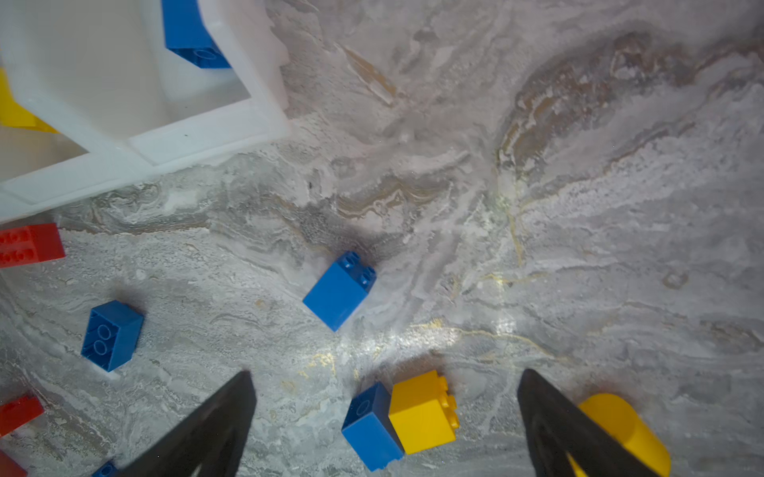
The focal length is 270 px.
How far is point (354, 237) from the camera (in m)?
0.21
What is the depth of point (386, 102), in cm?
19.1
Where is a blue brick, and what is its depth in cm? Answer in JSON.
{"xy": [115, 323], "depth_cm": 22.9}
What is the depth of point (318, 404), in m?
0.24
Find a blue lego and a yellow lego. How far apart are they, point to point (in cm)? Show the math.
Blue lego: pixel (338, 293), depth ≈ 18.4 cm
Yellow lego: pixel (423, 410), depth ≈ 18.7 cm
Difference across the image ≈ 9.6 cm
Depth difference = 18.7 − 18.4 = 0.3 cm
Distance = √(difference across the image² + depth difference²) = √(9.6² + 0.3²) = 9.6 cm
